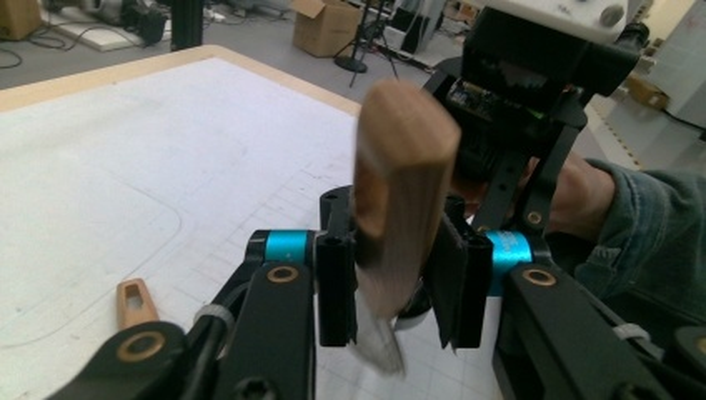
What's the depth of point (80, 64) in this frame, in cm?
173.2 centimeters.
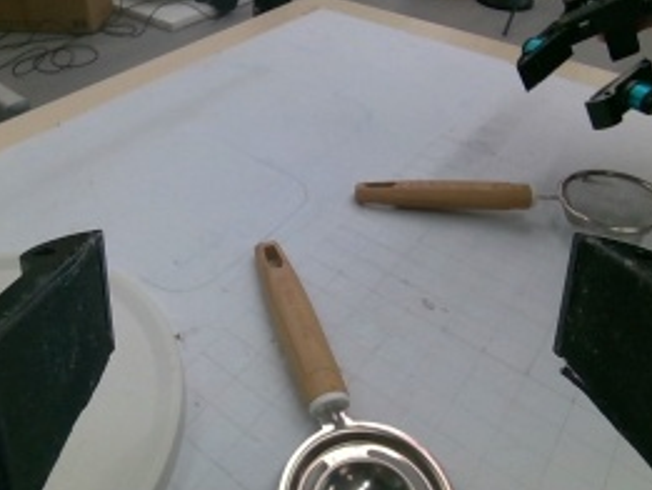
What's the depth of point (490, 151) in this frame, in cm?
46.7 centimeters.
